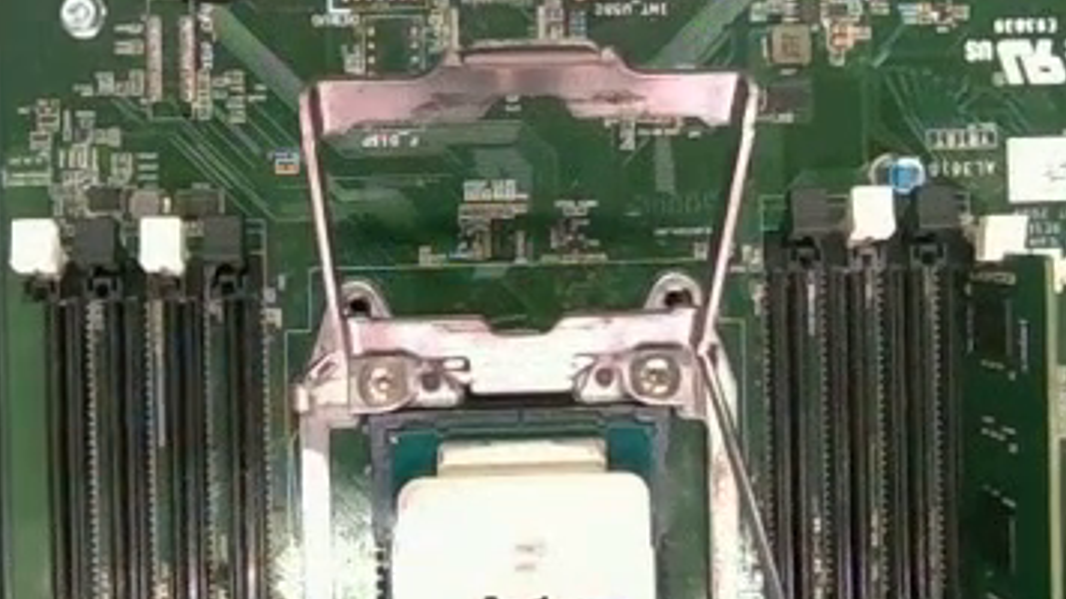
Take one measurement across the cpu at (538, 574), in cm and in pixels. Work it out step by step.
Real size: about 4.5 cm
Endpoints: (390, 584), (653, 567)
Size in pixels = sqrt((653 - 390)^2 + (584 - 567)^2) = 264 px
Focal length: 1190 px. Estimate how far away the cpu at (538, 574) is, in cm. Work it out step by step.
Distance from the camera = focal length * real size / size in pixels = 1190 * 4.5 / 264 = 20.3 cm
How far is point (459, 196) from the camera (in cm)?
21.0
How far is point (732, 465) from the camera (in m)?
0.21
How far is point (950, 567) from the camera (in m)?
0.21
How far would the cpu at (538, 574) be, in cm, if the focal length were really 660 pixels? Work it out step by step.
Distance from the camera = focal length * real size / size in pixels = 660 * 4.5 / 264 = 11.2 cm
